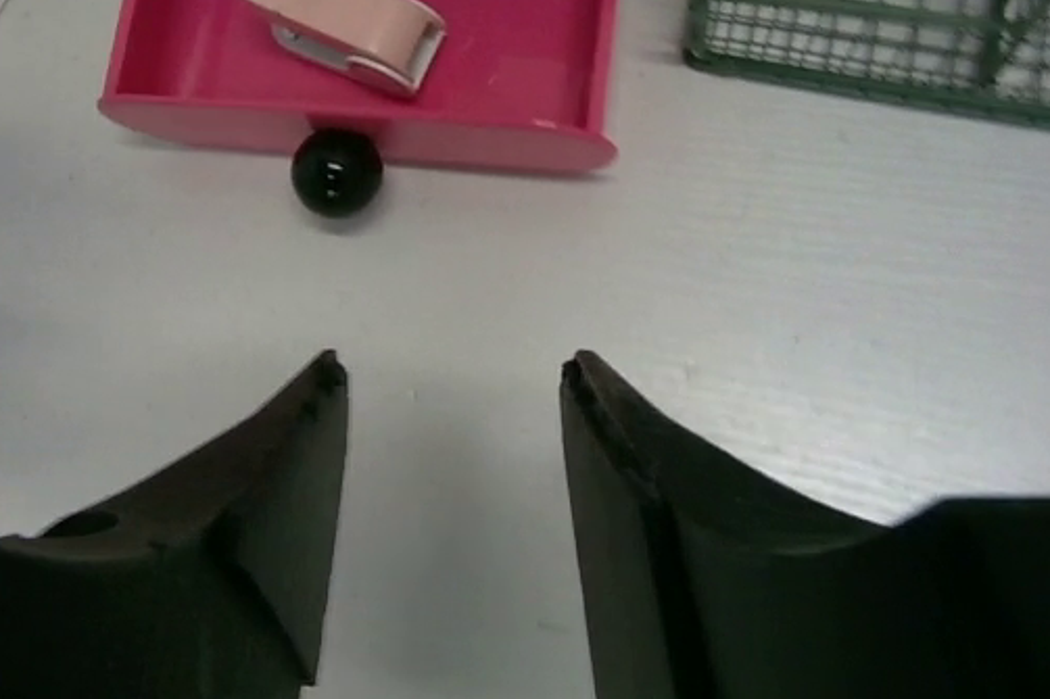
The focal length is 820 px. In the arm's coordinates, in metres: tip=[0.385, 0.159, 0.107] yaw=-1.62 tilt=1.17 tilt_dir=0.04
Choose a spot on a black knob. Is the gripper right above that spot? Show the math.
Black knob: at (332, 174)
Spot straight below the gripper: (534, 429)
Error right in the image ≈ -0.056 m
Error up in the image ≈ 0.076 m
Image right, in the arm's axes = (cos(yaw), sin(yaw)) = (cos(-1.62), sin(-1.62)) = (-0.049, -0.999)
Image up, in the arm's axes = (-sin(yaw), cos(yaw)) = (0.999, -0.049)
Move = error right * image right + error up * image up = -0.056 * (-0.049, -0.999) + 0.076 * (0.999, -0.049) = (0.079, 0.052) m
Target = tip + move = (0.385, 0.159) + (0.079, 0.052) = (0.464, 0.211) m
Distance to move = sqrt(0.079^2 + 0.052^2) = 0.095 m
Lined up (within 0.02 m)? 0.095 >= 0.02, so no
